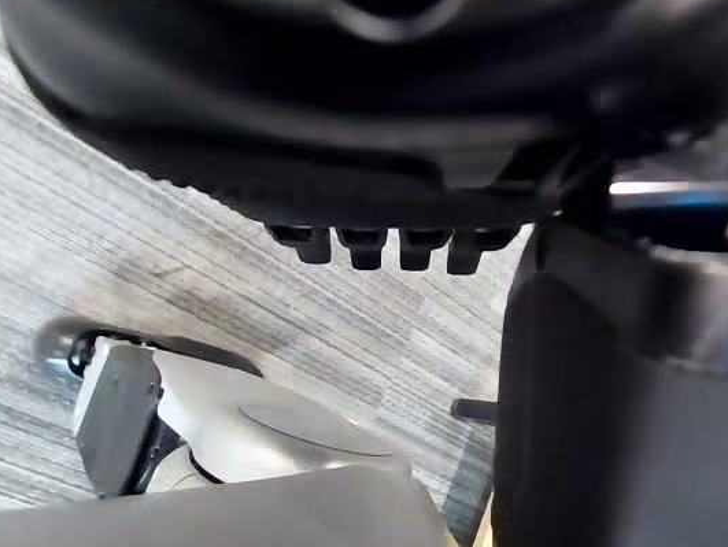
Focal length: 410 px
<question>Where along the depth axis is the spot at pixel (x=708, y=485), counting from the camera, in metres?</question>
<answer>0.035 meters</answer>
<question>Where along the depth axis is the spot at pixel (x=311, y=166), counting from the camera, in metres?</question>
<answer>0.052 meters</answer>
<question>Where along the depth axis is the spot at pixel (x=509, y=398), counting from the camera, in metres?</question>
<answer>0.059 meters</answer>
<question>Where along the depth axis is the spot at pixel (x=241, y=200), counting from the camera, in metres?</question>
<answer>0.065 meters</answer>
